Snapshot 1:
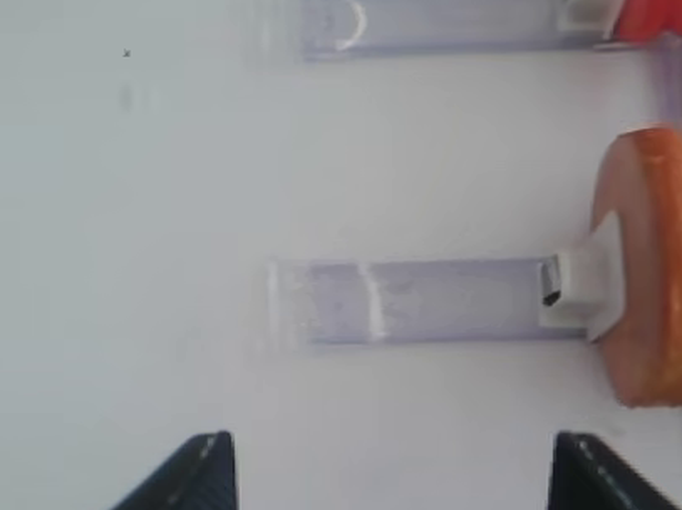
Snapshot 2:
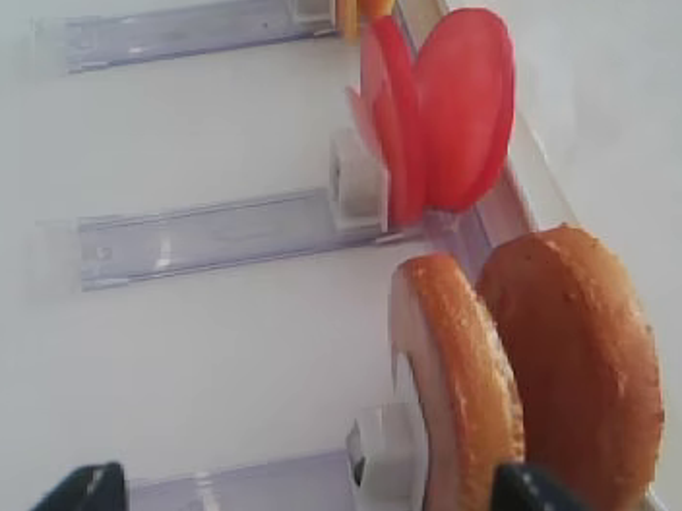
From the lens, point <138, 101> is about 45.6 centimetres away.
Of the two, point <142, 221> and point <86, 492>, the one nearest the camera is point <86, 492>.
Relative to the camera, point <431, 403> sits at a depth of 27.1 centimetres.
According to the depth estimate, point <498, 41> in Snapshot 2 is 35.7 centimetres from the camera.
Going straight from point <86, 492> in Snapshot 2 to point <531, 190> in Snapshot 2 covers 33.5 centimetres.
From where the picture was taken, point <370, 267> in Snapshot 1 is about 33.6 centimetres away.
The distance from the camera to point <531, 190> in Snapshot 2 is 41.5 centimetres.
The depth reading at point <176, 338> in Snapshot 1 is 33.5 centimetres.
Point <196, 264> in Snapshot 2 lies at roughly 39.6 centimetres from the camera.
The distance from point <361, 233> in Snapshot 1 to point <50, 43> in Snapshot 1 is 16.0 centimetres.
